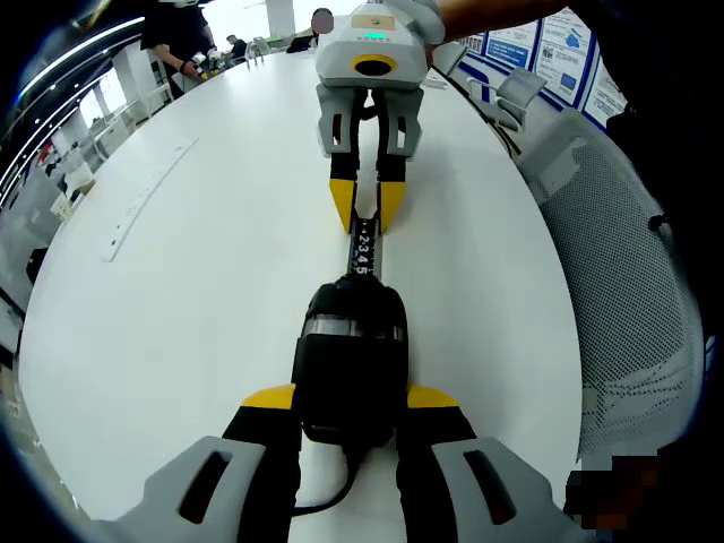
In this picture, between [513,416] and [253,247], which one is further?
[253,247]

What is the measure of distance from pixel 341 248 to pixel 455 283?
10.5 centimetres

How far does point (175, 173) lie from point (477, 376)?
49.1cm

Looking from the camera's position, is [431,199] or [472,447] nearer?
[472,447]

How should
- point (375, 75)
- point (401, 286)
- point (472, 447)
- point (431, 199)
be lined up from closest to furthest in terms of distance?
point (472, 447) < point (375, 75) < point (401, 286) < point (431, 199)

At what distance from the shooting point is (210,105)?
473mm

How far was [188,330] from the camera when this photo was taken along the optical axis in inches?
6.65

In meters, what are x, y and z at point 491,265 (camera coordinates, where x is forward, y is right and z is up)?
(0.205, 0.130, 0.010)

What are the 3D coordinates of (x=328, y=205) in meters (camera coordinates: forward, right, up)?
(0.237, -0.029, 0.072)

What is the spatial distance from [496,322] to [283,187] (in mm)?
260

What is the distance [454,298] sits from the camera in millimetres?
189

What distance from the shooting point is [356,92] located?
0.500ft

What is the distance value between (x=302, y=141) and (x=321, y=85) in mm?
169

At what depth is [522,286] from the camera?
19.4 centimetres

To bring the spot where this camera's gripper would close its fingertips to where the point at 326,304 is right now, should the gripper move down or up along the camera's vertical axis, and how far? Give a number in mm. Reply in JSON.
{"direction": "up", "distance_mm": 48}

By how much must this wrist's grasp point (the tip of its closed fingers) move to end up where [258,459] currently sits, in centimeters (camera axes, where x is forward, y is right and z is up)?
(-6.5, -3.3, 0.4)

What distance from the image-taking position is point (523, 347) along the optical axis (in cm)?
16.6

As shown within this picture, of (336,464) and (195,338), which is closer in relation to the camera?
(336,464)

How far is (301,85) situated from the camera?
1.585 ft

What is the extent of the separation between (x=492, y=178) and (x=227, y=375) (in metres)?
0.38

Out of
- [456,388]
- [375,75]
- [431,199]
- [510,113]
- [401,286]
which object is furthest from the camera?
[510,113]

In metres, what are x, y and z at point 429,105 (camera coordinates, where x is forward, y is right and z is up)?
(0.400, 0.155, 0.363)

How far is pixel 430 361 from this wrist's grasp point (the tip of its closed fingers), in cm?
7.1

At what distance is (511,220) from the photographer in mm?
236

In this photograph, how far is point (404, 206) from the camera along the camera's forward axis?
0.24m

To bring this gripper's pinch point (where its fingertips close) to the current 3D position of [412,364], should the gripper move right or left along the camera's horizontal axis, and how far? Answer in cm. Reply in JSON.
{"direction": "right", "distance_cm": 3.7}

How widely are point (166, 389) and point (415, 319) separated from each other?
0.735ft
